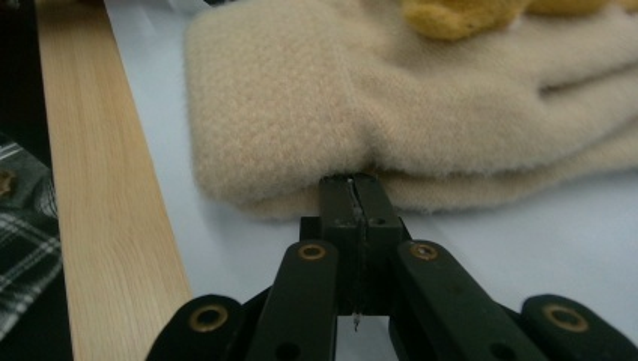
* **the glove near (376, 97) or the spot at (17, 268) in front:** glove near (376, 97)
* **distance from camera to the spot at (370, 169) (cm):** 11.8
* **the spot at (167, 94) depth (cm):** 16.5
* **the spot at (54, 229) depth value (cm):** 22.9
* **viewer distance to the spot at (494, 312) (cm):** 5.4
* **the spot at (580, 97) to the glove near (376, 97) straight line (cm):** 9.1
